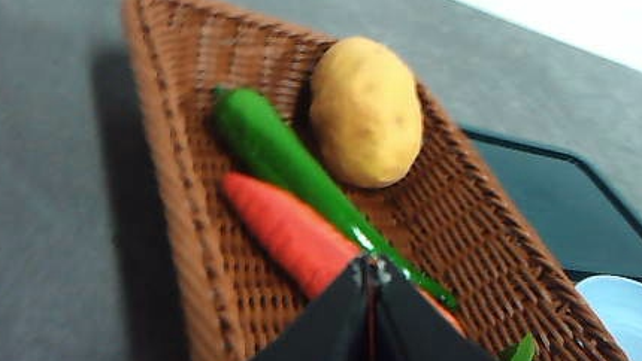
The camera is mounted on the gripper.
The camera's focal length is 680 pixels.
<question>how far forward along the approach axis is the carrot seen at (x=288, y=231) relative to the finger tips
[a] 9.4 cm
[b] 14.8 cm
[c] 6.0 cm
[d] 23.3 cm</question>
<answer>b</answer>
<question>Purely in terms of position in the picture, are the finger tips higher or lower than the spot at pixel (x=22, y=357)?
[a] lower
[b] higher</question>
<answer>b</answer>
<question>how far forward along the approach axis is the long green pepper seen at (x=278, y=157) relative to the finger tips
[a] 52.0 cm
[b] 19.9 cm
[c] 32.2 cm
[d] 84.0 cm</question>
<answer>b</answer>
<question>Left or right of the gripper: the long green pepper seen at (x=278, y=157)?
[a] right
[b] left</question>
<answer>b</answer>
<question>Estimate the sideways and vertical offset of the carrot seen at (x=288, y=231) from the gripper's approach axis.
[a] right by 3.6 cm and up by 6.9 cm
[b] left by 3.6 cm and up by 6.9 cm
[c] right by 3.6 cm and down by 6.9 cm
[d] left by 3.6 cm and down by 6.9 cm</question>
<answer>d</answer>
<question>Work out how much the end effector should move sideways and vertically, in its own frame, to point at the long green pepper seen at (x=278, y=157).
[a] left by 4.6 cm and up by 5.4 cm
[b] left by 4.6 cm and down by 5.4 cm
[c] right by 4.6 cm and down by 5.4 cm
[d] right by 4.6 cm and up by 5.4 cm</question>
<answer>b</answer>
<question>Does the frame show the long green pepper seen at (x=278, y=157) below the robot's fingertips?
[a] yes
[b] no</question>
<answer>b</answer>
